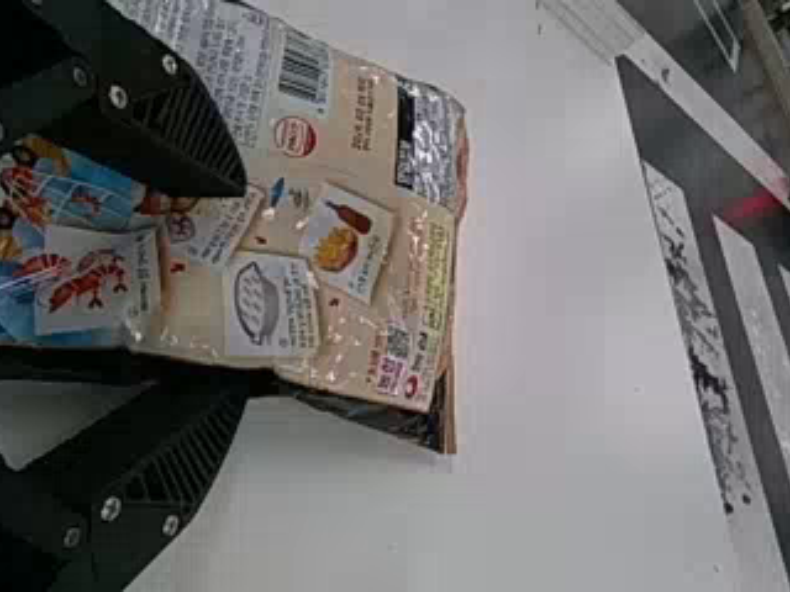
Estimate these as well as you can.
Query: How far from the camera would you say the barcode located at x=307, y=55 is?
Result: 8.0 inches
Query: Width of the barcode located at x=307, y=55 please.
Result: 0.6 inches
